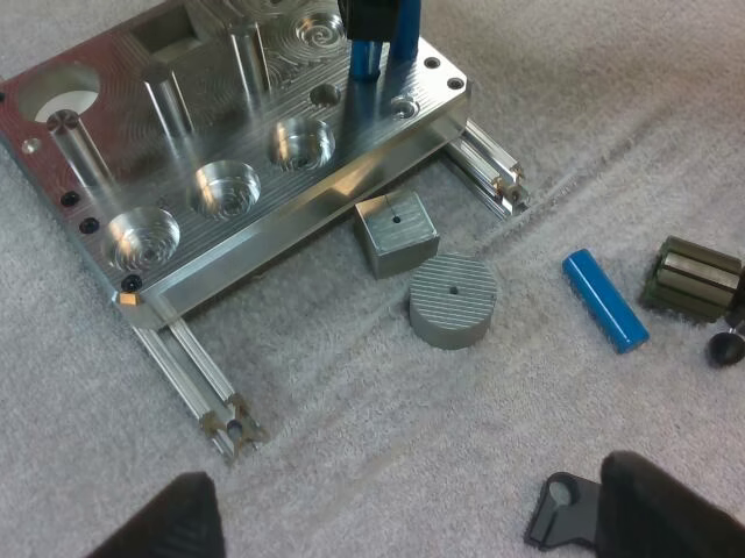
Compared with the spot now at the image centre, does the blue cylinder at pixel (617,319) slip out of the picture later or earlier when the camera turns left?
Earlier
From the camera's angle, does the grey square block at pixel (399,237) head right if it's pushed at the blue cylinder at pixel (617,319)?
Yes
